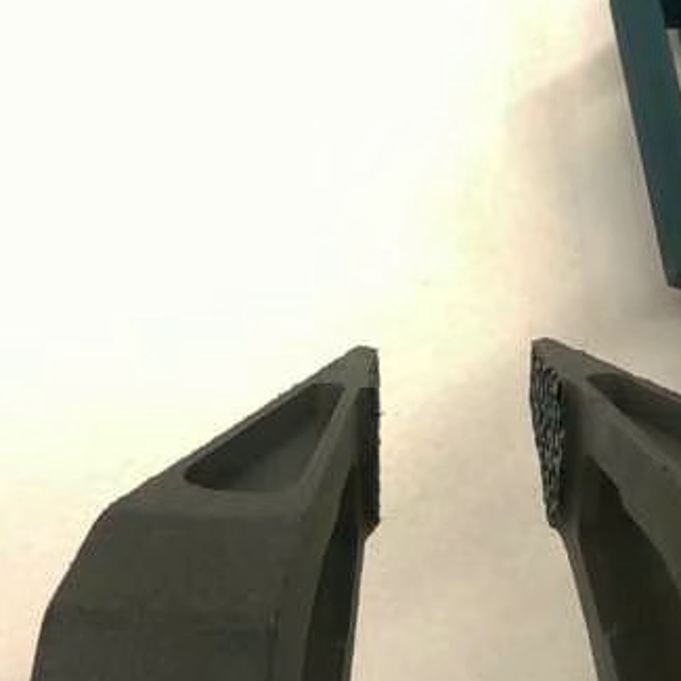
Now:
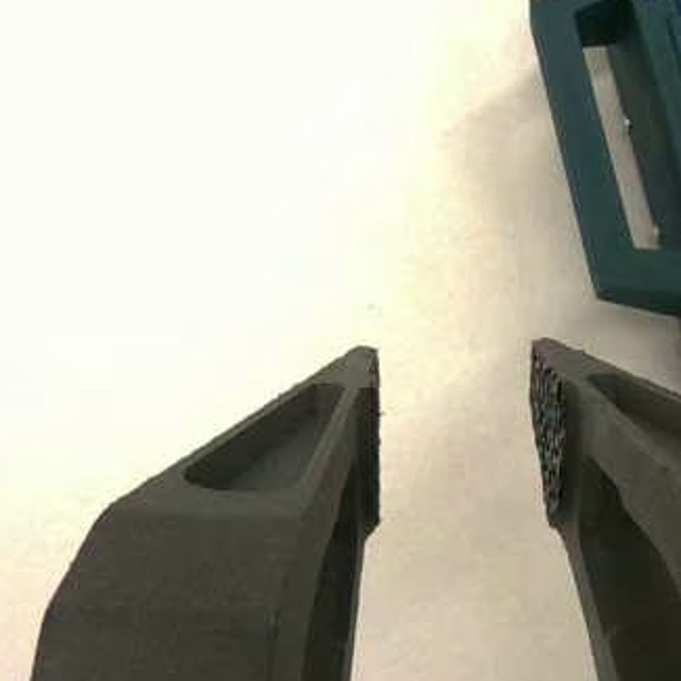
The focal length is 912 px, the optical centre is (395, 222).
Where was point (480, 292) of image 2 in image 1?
[538, 273]
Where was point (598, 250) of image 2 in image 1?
[671, 235]
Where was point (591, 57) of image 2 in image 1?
[674, 38]
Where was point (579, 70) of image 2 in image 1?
[662, 50]
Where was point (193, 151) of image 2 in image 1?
[250, 116]
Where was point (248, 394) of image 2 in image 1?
[297, 365]
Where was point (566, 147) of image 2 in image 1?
[646, 129]
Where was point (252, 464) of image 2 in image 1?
on the gripper
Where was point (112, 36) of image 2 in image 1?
out of view
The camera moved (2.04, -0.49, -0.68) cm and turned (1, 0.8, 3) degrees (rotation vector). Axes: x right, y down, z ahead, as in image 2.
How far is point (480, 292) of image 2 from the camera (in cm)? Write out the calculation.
In image 1: (538, 273)
Lens distortion: small
Corrected for the turn = (538, 273) rotated by (-1, -0.8, -3) degrees = (528, 282)
Parallax in x = 528 - 480 = 48 px
Pixels from centre = 528 - 395 = 133 px
Depth = (focal length * move right - pixels from centre * move ahead) / parallax = (912 * 2.04 - 133 * (-0.68)) / 48 = (1860.48 - (-90.44)) / 48 = 1950.92 / 48 = 40.6 cm
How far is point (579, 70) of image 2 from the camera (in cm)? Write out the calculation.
In image 1: (662, 50)
Lens distortion: small
Corrected for the turn = (662, 50) rotated by (-1, -0.8, -3) degrees = (639, 54)
Parallax in x = 639 - 579 = 60 px
Pixels from centre = 639 - 395 = 244 px
Depth = (focal length * move right - pixels from centre * move ahead) / parallax = (912 * 2.04 - 244 * (-0.68)) / 60 = (1860.48 - (-165.92)) / 60 = 2026.4 / 60 = 33.8 cm
